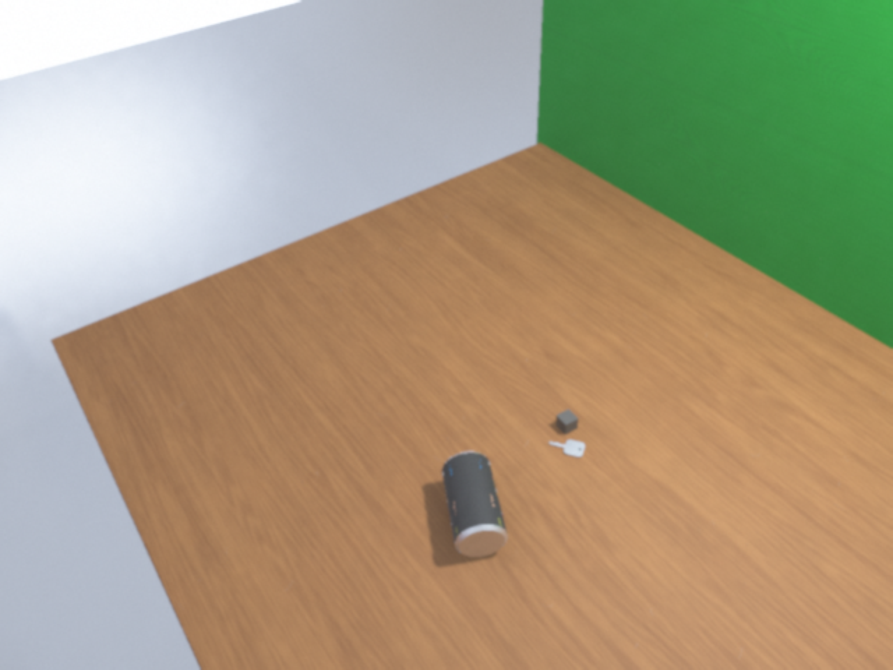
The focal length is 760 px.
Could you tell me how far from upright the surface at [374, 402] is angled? 90°.
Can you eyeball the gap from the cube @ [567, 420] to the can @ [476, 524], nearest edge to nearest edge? 5.3 in.
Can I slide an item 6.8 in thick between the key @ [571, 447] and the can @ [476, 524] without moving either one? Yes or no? No.
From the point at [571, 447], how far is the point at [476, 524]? 8.8 in.
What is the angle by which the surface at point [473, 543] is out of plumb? 0°.
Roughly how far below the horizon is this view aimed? 43°.
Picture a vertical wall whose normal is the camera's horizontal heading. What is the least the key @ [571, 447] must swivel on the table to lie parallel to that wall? 20°.
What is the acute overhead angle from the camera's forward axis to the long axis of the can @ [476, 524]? 6°.
